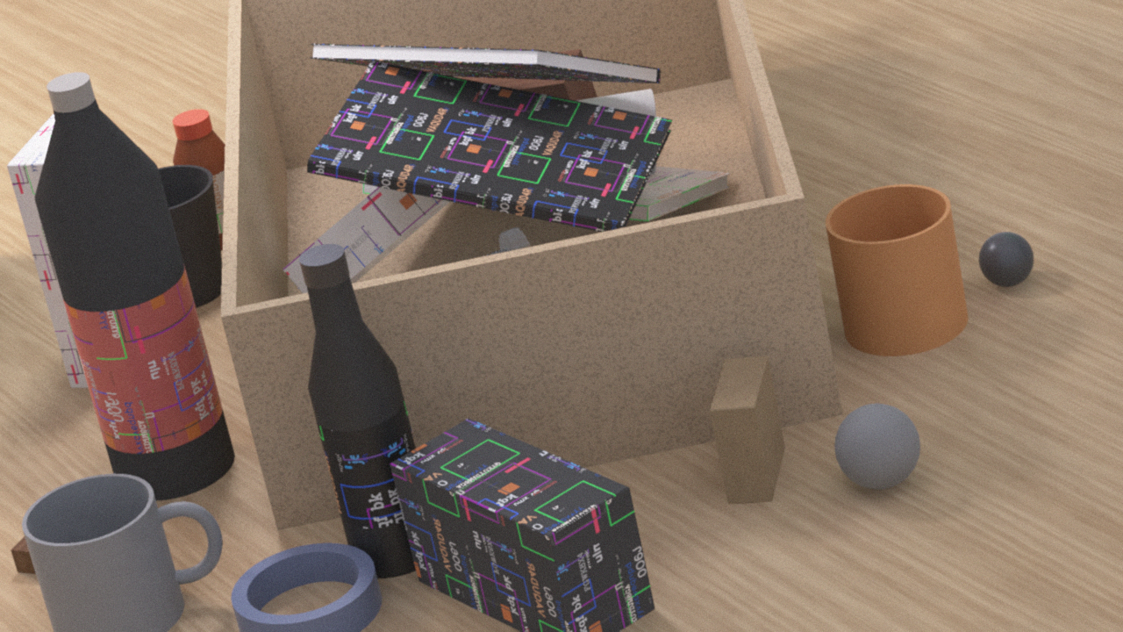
Between the mug @ column 897, row 269 and the ball @ column 877, row 446, how far is it in feet? Digits only.
0.6
Depth to the spot at pixel column 730, row 457, please. Measure in feet. Digits only.
7.9
Roughly how far is the bottle @ column 129, row 299 from the spot at pixel column 731, row 87 in the actual scene in feet? Digits only.
2.3
the depth at the mug @ column 897, row 269 in feet? Digits only.
8.3
Quick one: depth of the spot at pixel column 673, row 62 in feet? Digits only.
9.9
The bottle @ column 129, row 299 vs the spot at pixel column 731, row 87, which is nearer the lens?
bottle @ column 129, row 299
